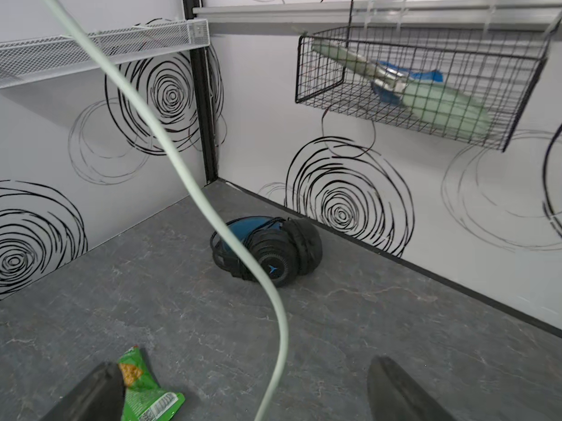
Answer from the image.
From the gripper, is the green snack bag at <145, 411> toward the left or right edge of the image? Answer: left
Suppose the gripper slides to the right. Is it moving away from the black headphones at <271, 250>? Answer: No.
